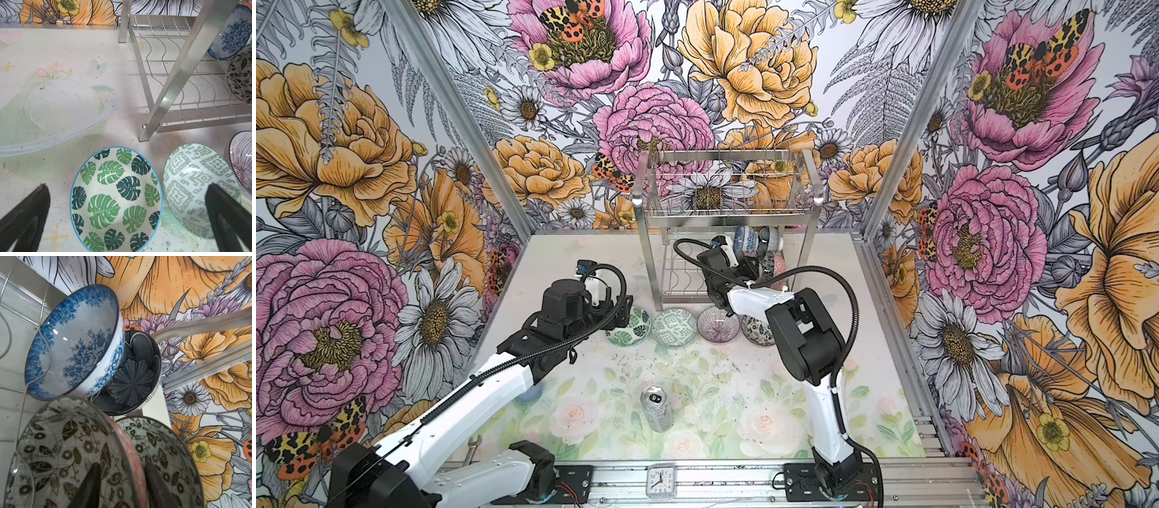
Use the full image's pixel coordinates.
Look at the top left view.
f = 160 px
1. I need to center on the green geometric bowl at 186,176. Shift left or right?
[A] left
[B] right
B
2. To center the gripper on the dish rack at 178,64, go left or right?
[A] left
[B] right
B
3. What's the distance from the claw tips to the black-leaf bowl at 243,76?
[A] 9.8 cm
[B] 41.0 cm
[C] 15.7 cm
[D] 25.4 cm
B
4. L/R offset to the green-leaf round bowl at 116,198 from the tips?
1.8 cm to the left.
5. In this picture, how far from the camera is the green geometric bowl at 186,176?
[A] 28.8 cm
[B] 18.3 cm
A
